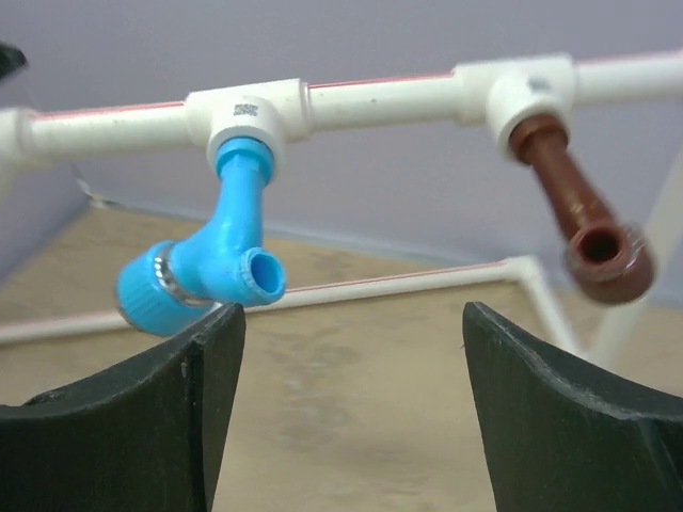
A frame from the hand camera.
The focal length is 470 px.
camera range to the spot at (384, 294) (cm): 64.8
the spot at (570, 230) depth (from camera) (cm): 18.5
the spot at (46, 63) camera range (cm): 72.7
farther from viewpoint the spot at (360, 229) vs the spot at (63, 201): spot at (63, 201)
